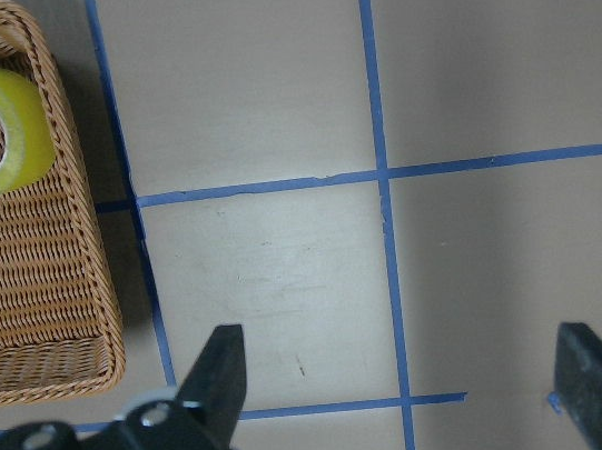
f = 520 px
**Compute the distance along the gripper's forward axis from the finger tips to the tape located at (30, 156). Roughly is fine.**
Approximately 28 cm.

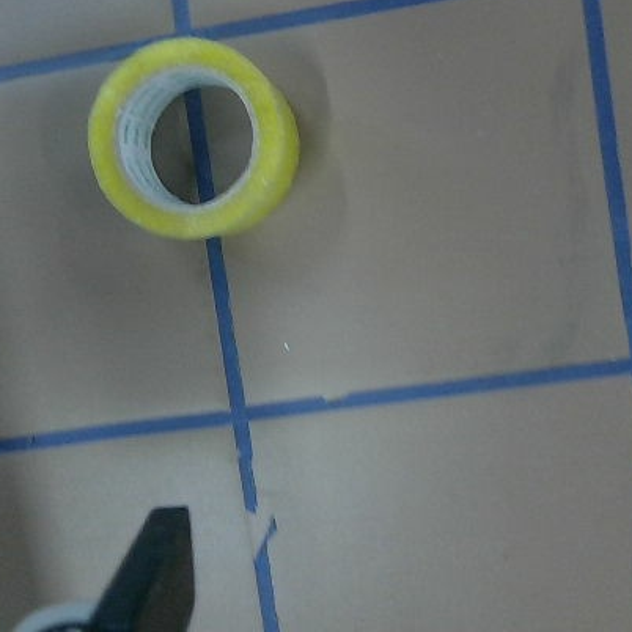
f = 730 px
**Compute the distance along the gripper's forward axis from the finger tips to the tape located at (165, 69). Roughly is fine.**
Approximately 26 cm.

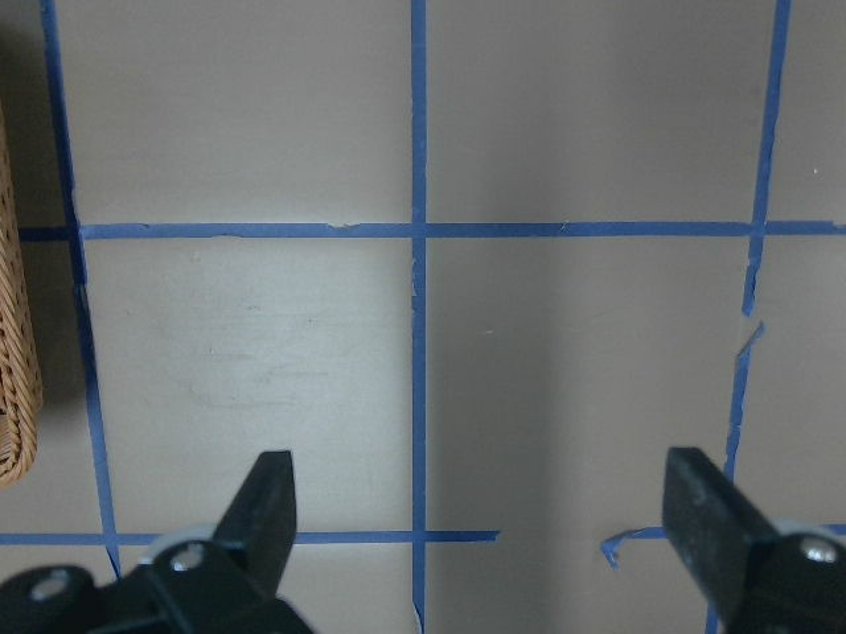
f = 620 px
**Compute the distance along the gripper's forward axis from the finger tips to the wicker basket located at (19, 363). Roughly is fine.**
Approximately 21 cm.

